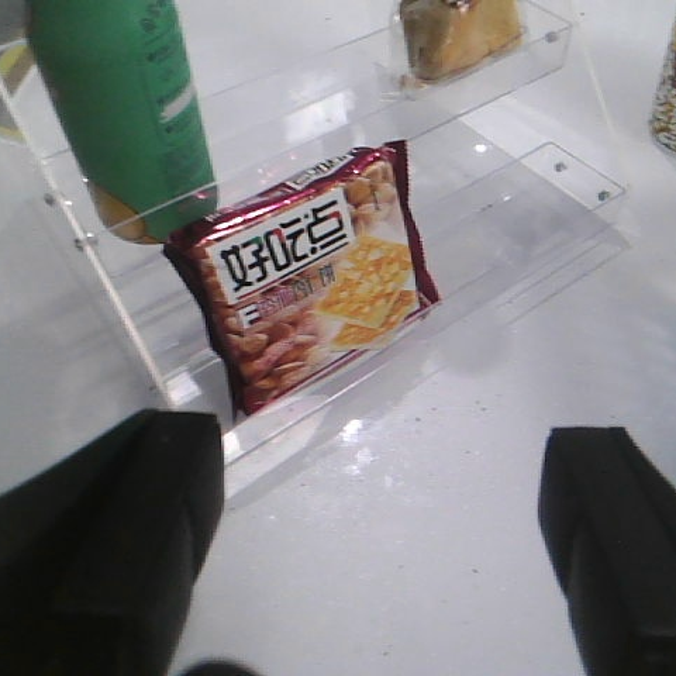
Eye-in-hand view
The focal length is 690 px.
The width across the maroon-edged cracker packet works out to 13.7 cm.
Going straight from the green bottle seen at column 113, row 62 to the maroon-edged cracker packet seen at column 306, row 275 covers 13.7 cm.
